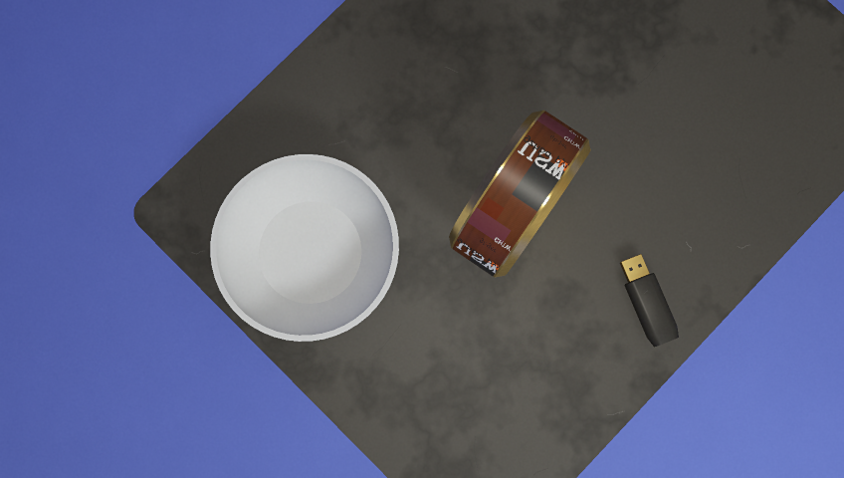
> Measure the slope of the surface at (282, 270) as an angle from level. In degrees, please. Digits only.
0
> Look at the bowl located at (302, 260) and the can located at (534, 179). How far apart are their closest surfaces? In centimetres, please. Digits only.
3
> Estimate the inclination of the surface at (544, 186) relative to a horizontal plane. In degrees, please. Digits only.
0
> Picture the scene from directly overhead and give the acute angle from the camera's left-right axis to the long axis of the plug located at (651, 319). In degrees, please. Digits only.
68
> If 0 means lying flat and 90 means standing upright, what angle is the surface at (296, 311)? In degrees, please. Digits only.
42
